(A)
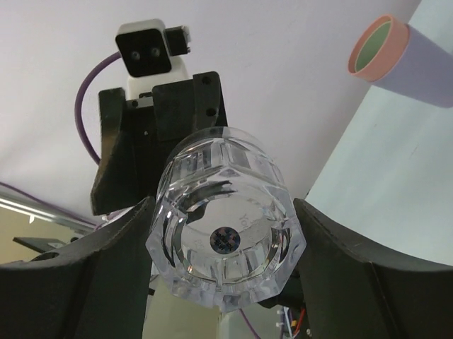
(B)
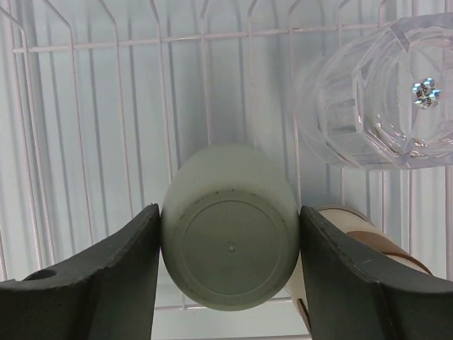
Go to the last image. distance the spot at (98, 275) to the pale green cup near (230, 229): 55 mm
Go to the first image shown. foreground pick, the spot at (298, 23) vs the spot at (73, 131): the spot at (298, 23)
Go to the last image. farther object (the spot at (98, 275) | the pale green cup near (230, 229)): the pale green cup near (230, 229)
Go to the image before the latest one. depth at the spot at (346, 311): 72 mm
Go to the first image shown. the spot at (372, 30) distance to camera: 400 mm
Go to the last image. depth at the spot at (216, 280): 126 mm
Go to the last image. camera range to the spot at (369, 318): 69 mm
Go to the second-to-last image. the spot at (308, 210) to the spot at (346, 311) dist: 51 mm
